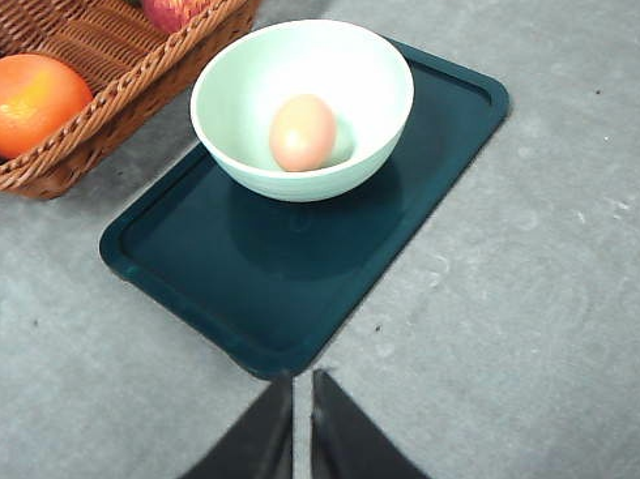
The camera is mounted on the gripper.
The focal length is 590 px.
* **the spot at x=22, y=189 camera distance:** 370 mm
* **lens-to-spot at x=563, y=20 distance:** 467 mm
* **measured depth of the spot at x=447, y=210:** 376 mm
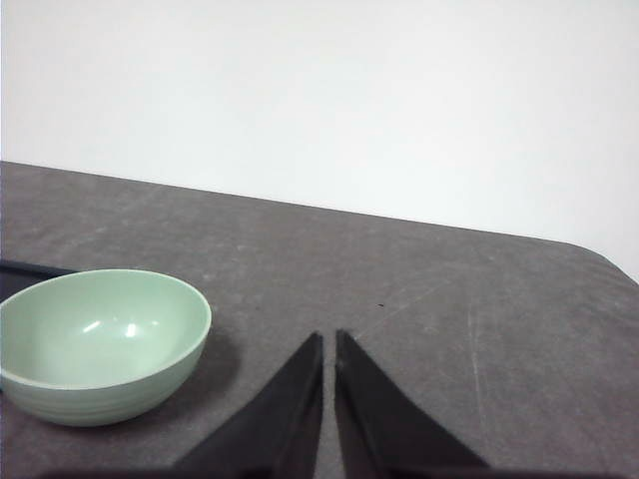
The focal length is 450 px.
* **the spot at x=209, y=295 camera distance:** 447 mm
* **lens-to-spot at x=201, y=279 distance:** 474 mm
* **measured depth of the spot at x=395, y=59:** 663 mm
